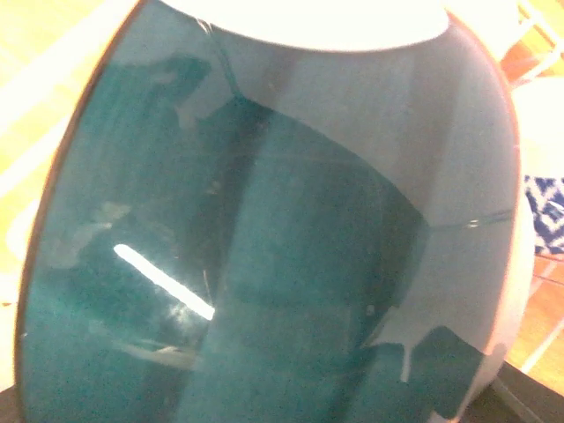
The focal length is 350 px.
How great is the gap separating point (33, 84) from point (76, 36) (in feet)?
0.148

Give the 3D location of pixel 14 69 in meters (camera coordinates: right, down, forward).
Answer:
(-0.185, -0.098, 0.240)

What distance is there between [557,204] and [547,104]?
5.5cm

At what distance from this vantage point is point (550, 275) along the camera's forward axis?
0.280 metres

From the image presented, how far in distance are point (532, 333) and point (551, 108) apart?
18.9cm

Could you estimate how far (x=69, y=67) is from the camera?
0.244 meters

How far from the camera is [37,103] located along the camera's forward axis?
0.240 meters

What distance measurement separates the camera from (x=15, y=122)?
23.8 centimetres

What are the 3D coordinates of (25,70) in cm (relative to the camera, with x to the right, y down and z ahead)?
(-17.9, -9.8, 24.1)

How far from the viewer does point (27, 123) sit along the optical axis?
9.41 inches

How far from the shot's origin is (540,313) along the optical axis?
10.93 inches

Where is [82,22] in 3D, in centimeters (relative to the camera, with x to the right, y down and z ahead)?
(-14.2, -13.4, 24.7)

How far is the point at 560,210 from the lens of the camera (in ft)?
0.589

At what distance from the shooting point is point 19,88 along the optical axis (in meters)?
0.240

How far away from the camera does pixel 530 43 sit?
28.6cm

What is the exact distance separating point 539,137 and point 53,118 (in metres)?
0.302

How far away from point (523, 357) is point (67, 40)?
423mm
